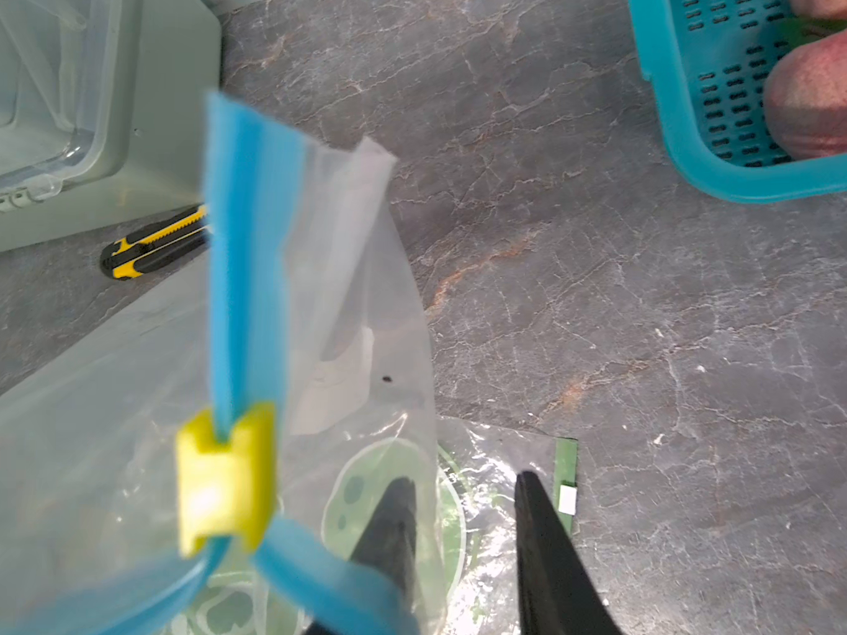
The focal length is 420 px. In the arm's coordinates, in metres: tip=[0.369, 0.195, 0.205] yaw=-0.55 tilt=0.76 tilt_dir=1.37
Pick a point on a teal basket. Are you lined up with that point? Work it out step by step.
Teal basket: pixel (710, 41)
Spot straight below the gripper: (557, 430)
Error right in the picture ≈ 0.116 m
Error up in the picture ≈ 0.241 m
Picture right, in the arm's axes = (cos(yaw), sin(yaw)) = (cos(-0.55), sin(-0.55)) = (0.853, -0.523)
Picture up, in the arm's axes = (-sin(yaw), cos(yaw)) = (0.523, 0.853)
Move = error right × picture right + error up × picture up = 0.116 × (0.853, -0.523) + 0.241 × (0.523, 0.853) = (0.225, 0.145) m
New position = tip + move = (0.369, 0.195) + (0.225, 0.145) = (0.594, 0.340) m
Distance to move = √(0.225² + 0.145²) = 0.268 m
Lined up (within 0.02 m)? 0.268 ≥ 0.02, so no
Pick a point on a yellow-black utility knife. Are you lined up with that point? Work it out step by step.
Yellow-black utility knife: pixel (160, 243)
Spot straight below the gripper: (557, 430)
Error right in the picture ≈ -0.358 m
Error up in the picture ≈ 0.146 m
Picture right, in the arm's axes = (cos(yaw), sin(yaw)) = (cos(-0.55), sin(-0.55)) = (0.853, -0.523)
Picture up, in the arm's axes = (-sin(yaw), cos(yaw)) = (0.523, 0.853)
Move = error right × picture right + error up × picture up = -0.358 × (0.853, -0.523) + 0.146 × (0.523, 0.853) = (-0.229, 0.312) m
New position = tip + move = (0.369, 0.195) + (-0.229, 0.312) = (0.140, 0.507) m
Distance to move = √((-0.229)² + 0.312²) = 0.387 m
Lined up (within 0.02 m)? 0.387 ≥ 0.02, so no
